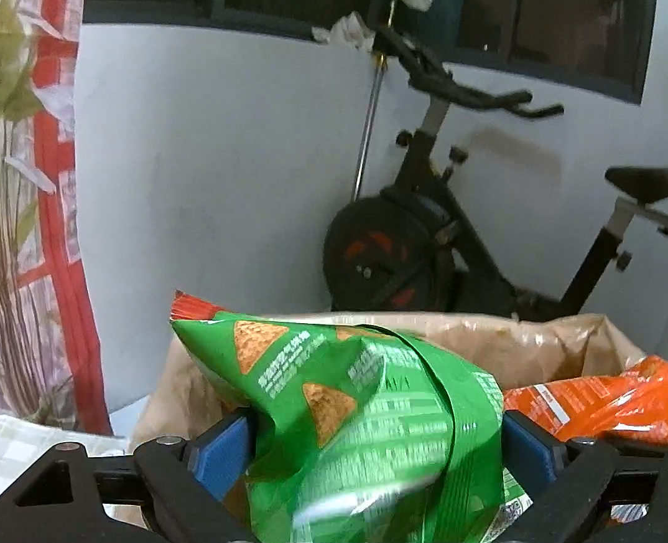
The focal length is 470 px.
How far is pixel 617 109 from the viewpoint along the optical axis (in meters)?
1.100

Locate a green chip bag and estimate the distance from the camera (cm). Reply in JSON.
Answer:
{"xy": [361, 421], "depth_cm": 11.6}

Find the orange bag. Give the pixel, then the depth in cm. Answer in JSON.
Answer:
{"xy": [622, 408], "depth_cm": 16.0}

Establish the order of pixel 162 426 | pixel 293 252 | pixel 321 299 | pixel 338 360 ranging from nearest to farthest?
1. pixel 338 360
2. pixel 162 426
3. pixel 293 252
4. pixel 321 299

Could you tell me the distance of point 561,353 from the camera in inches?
12.07

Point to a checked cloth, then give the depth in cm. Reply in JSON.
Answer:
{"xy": [12, 446], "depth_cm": 39.9}

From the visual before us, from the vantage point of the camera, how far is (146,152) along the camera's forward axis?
101.4 centimetres

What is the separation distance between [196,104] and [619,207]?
1.059 metres

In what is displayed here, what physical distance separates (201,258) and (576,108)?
3.799 feet

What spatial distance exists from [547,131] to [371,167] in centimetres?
64.7

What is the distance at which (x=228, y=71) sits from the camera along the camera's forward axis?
112.6 centimetres

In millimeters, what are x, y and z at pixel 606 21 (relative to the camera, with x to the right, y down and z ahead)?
(809, -795, 1105)

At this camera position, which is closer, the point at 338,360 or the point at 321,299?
the point at 338,360

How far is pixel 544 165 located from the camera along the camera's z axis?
4.209ft

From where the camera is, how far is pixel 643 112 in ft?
3.448

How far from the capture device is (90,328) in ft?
2.326

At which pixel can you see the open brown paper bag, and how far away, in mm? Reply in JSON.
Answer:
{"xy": [560, 334], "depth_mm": 306}

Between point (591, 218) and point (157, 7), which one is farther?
point (591, 218)

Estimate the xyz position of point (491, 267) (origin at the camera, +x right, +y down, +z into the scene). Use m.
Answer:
(0.422, -0.014, 1.209)

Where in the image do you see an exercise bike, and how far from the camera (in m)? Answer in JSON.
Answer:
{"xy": [448, 234], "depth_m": 1.252}

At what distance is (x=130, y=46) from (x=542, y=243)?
4.115 ft

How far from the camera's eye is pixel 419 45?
1.250m
